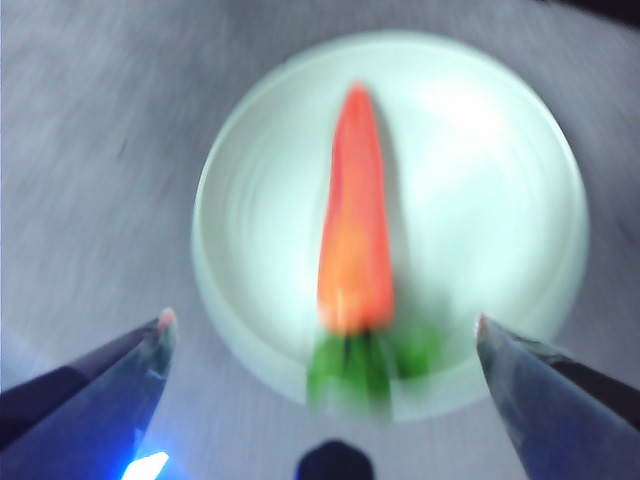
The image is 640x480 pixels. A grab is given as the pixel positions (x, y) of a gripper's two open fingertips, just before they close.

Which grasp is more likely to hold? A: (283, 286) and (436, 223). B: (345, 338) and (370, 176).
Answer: A

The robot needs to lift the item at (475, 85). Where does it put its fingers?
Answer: [[302, 251], [411, 194]]

